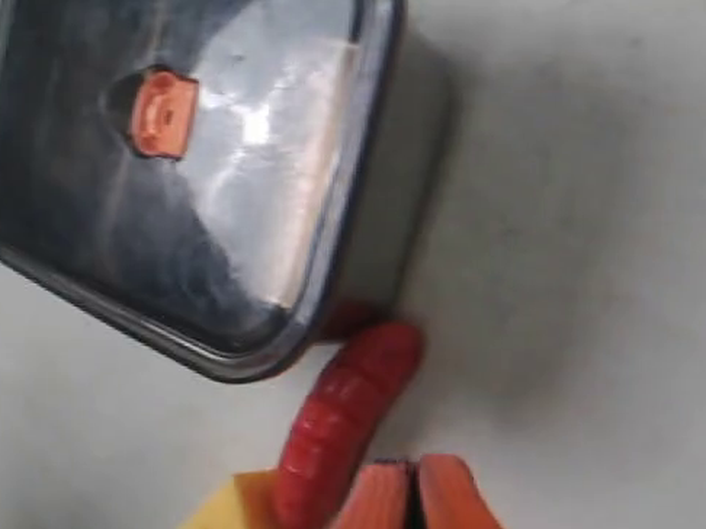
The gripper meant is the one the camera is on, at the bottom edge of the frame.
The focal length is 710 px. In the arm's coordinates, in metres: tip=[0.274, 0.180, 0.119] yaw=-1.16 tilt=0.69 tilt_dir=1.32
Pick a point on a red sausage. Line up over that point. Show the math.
Red sausage: pixel (363, 381)
Where the gripper would land: (636, 436)
Error right in the picture ≈ -0.094 m
Error up in the picture ≈ 0.015 m
Picture right, in the arm's axes = (cos(yaw), sin(yaw)) = (cos(-1.16), sin(-1.16)) = (0.399, -0.917)
Picture up, in the arm's axes = (-sin(yaw), cos(yaw)) = (0.917, 0.399)
Move = error right × picture right + error up × picture up = -0.094 × (0.399, -0.917) + 0.015 × (0.917, 0.399) = (-0.024, 0.092) m
Goal = tip + move = (0.274, 0.180) + (-0.024, 0.092) = (0.250, 0.272) m
Length of the move = √((-0.024)² + 0.092²) = 0.095 m
Already lined up (within 0.02 m)? 0.095 ≥ 0.02, so no
